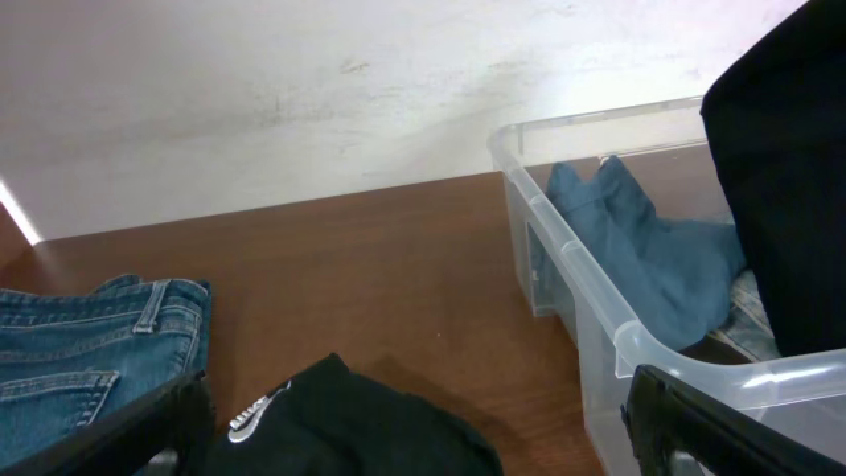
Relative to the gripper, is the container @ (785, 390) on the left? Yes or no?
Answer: no
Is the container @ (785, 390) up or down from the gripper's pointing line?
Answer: down
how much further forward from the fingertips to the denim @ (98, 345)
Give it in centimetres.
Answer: 18.9 centimetres
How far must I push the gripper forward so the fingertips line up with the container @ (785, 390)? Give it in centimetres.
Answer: 2.3 centimetres
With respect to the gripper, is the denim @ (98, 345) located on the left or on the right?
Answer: left
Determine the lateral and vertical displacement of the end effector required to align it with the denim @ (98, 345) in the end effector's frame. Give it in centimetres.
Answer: left by 25.4 centimetres and down by 14.8 centimetres
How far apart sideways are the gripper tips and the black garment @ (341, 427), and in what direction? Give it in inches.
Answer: left by 1.8 inches
